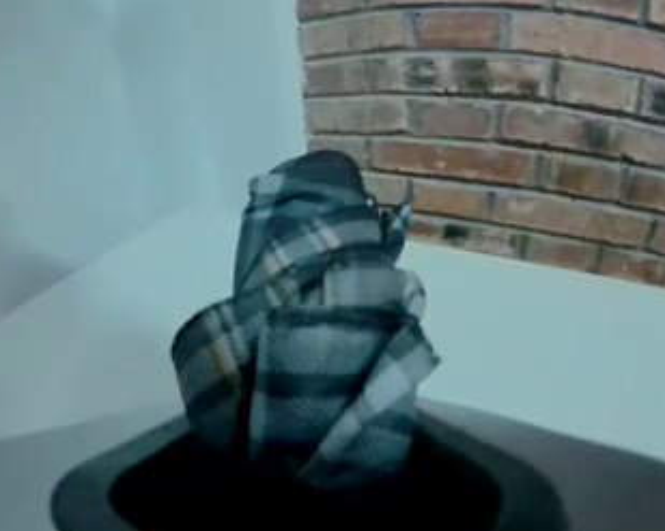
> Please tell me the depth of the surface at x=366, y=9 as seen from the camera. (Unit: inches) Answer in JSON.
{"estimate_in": 14.9}
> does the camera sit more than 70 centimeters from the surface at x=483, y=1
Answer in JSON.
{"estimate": false}
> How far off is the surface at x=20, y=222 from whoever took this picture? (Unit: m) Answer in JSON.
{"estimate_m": 0.280}
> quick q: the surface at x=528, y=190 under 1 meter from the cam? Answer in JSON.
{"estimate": true}
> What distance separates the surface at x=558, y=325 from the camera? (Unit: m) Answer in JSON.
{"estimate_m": 0.227}
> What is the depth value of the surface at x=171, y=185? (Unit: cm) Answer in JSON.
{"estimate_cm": 40.4}
